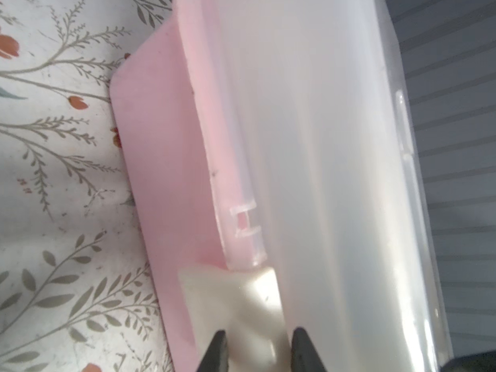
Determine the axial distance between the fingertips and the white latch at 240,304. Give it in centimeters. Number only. 0.5
